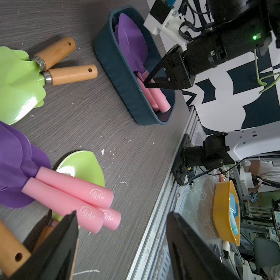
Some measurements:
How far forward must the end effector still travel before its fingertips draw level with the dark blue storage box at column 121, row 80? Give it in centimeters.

26.8cm.

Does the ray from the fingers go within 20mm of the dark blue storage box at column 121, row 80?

No.

